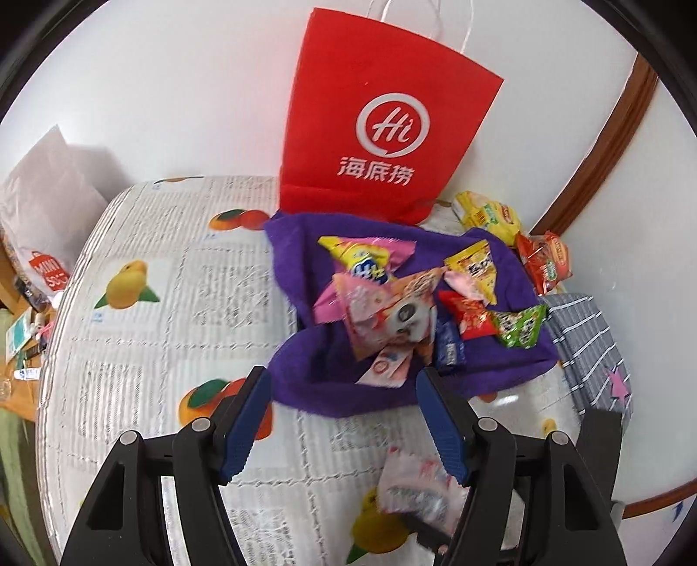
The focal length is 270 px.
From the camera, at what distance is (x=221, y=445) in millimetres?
65

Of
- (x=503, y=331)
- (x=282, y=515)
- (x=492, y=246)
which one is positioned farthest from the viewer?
(x=492, y=246)

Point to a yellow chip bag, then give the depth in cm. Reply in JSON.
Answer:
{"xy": [487, 216], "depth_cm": 40.3}

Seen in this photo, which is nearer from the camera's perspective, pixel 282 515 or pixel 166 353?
pixel 282 515

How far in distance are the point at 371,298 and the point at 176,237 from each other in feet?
0.82

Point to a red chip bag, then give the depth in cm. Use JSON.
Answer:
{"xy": [544, 260], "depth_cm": 38.6}

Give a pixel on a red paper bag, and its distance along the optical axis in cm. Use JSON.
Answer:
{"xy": [383, 130], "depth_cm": 25.0}

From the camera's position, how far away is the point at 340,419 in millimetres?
211

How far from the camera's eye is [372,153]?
0.904 feet

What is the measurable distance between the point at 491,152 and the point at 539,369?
0.40 meters

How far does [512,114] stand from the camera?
12.78 inches

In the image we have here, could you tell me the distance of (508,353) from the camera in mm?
294

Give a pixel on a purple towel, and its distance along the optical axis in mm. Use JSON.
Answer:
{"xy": [305, 388], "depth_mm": 185}

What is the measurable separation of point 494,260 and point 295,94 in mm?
357

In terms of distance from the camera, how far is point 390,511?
0.16 metres

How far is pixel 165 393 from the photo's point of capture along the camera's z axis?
18.1 cm

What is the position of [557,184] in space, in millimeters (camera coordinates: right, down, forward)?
(546, -301, 471)

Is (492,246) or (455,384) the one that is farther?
(492,246)

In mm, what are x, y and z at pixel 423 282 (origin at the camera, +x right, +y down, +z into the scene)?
(60, -15, 194)

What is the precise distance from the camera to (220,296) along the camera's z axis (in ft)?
0.82

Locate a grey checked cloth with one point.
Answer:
(587, 344)

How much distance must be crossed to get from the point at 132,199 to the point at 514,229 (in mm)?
684
